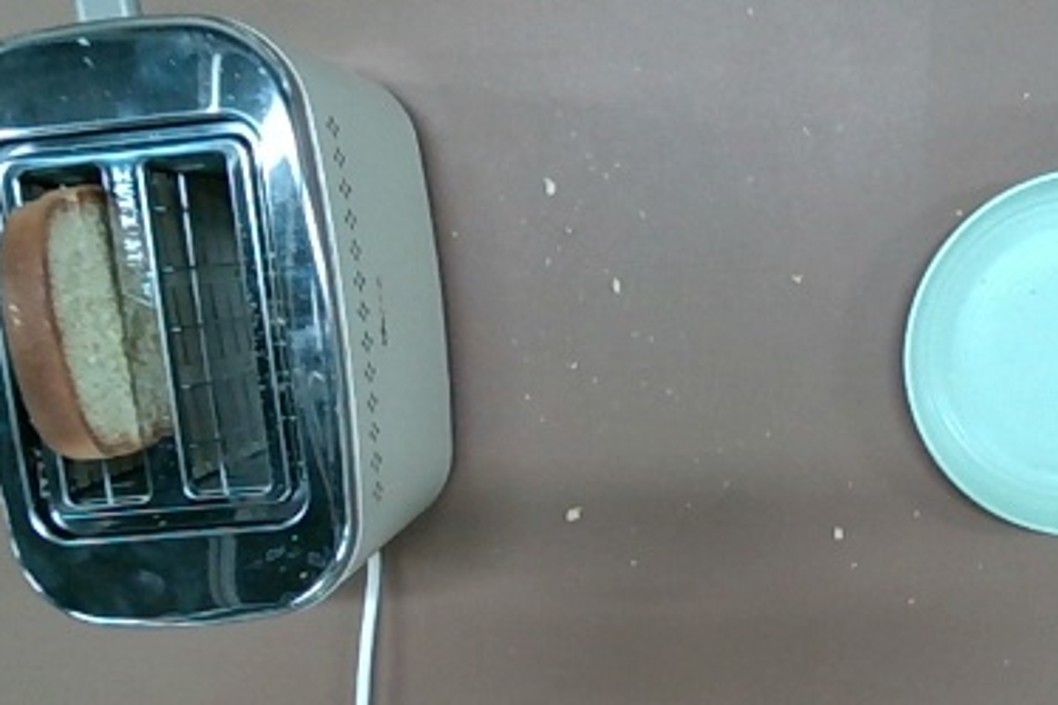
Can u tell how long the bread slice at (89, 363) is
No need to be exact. The object referred to as the bread slice at (89, 363) is roughly 10 centimetres long.
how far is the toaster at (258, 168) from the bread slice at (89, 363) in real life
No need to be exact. The distance of the bread slice at (89, 363) from the toaster at (258, 168) is about 10 centimetres.
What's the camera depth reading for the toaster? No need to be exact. Seen from the camera, the toaster lies at a depth of 43 centimetres.
